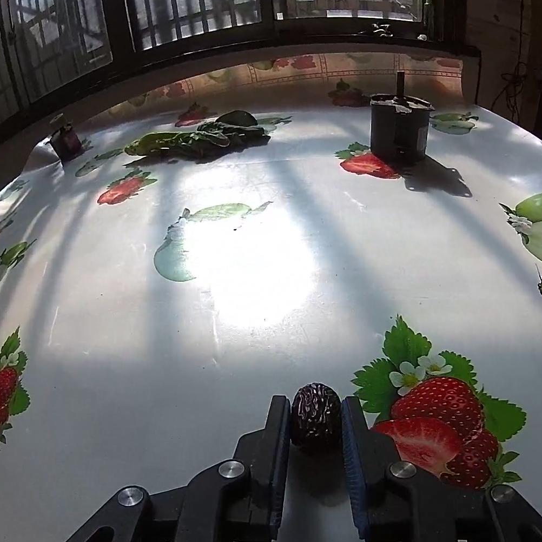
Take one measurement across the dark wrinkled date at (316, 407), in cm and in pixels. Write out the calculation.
True size ~ 2.7 cm
Edge pixels: (316, 382), (316, 453)
Size in the image = 453 - 382 = 71 px
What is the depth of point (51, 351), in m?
0.161
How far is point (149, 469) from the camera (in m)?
0.118
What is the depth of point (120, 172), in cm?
33.8
